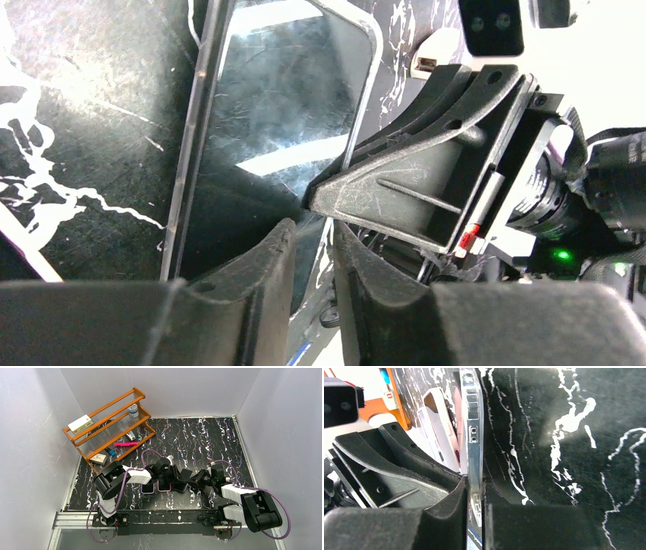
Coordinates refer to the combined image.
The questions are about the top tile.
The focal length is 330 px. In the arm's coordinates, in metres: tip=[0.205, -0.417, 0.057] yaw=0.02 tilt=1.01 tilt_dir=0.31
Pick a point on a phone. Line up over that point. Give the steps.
Phone: pixel (267, 122)
Spot straight below the gripper: (243, 194)
Offset right in the image ≈ -0.001 m
Offset up in the image ≈ 0.045 m
Image right, in the arm's axes = (cos(yaw), sin(yaw)) = (cos(0.02), sin(0.02)) = (1.000, 0.020)
Image up, in the arm's axes = (-sin(yaw), cos(yaw)) = (-0.020, 1.000)
Move = offset right · image right + offset up · image up = -0.001 · (1.000, 0.020) + 0.045 · (-0.020, 1.000) = (-0.002, 0.045) m
Goal = tip + move = (0.205, -0.417) + (-0.002, 0.045) = (0.203, -0.372) m
Length of the move = √((-0.002)² + 0.045²) = 0.045 m
Lined up to begin with (within 0.02 m)? 0.045 ≥ 0.02, so no
